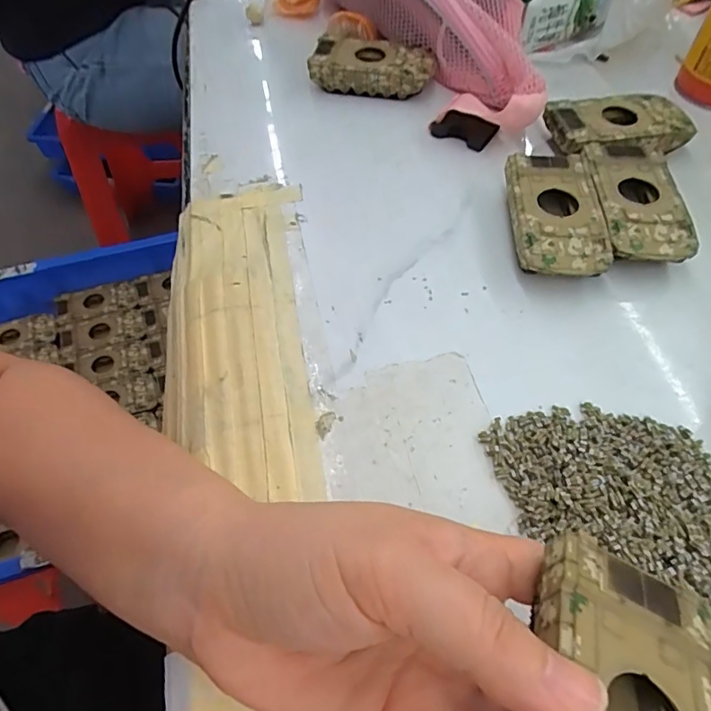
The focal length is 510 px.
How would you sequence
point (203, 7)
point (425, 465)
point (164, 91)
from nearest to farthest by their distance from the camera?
point (425, 465), point (203, 7), point (164, 91)

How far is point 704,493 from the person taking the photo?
230 mm

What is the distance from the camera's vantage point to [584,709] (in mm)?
116

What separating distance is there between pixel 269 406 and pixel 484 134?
0.27 metres

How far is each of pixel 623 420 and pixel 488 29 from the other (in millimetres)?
299

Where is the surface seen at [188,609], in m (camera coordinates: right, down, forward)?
(-0.051, 0.078, 0.157)

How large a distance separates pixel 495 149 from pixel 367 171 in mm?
102

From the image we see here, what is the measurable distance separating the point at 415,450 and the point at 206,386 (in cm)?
10.9

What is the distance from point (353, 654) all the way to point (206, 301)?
20.1 centimetres

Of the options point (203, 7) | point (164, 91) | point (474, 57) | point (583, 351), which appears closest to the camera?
point (583, 351)

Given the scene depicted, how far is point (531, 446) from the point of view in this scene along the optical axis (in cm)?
24.2

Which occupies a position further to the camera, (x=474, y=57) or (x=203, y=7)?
(x=203, y=7)

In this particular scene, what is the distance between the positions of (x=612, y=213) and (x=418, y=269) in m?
0.12

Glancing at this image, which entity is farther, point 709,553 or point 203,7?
point 203,7

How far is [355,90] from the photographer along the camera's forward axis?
16.26 inches

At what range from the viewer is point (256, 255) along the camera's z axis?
12.35 inches

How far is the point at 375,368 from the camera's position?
10.81 inches

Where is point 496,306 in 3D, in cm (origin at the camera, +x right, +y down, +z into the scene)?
(8.2, -2.8, 29.8)

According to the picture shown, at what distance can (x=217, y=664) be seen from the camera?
15.2cm

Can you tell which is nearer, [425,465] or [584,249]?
[425,465]

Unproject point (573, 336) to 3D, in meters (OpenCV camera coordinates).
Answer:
(0.120, -0.011, 0.282)

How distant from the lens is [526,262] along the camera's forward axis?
292mm

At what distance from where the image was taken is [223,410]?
0.824 ft
